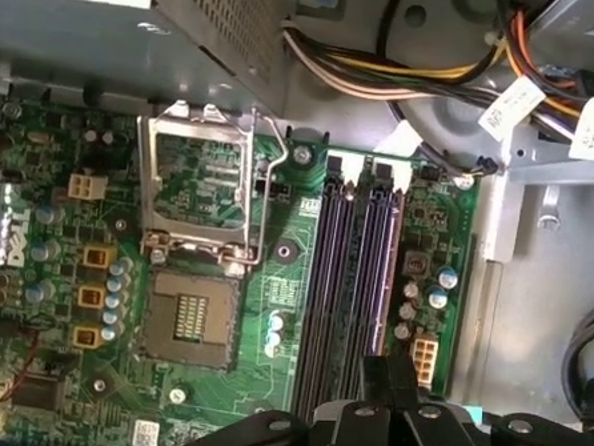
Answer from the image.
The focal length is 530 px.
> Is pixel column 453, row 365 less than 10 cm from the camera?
no
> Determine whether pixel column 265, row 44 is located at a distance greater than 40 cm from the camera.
no
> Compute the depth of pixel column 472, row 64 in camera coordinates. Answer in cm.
approx. 21.8 cm
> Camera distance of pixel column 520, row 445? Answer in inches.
approx. 3.9 in
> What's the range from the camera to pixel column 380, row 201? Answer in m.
approx. 0.222 m
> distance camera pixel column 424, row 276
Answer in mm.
approx. 224 mm
